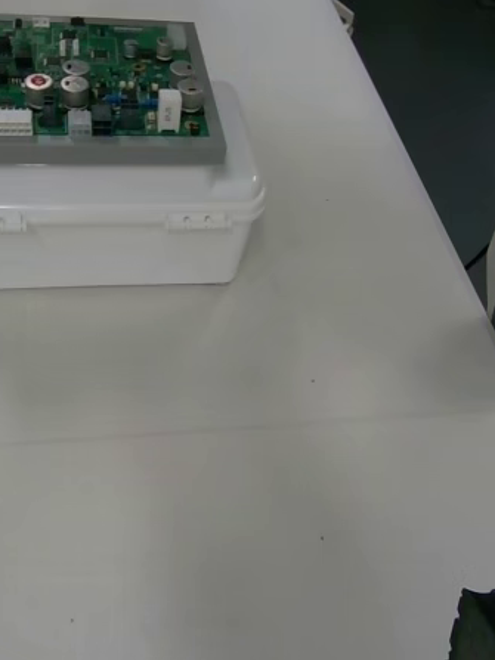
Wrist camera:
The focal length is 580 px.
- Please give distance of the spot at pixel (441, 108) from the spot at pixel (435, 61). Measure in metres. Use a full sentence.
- Measured in 3D, the distance from the spot at pixel (441, 108) to the spot at pixel (435, 61) is 0.34 m.
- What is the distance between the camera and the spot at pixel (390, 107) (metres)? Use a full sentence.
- The z-distance from the camera to the spot at pixel (390, 107) is 2.12 m.
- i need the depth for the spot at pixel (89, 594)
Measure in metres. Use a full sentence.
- From the lens, the spot at pixel (89, 594) is about 0.35 m away.
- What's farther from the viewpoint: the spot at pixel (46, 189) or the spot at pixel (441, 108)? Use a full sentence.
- From the camera's viewpoint, the farther of the spot at pixel (46, 189) and the spot at pixel (441, 108) is the spot at pixel (441, 108).
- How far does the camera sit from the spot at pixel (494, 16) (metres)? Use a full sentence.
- The z-distance from the camera to the spot at pixel (494, 16) is 2.73 m.
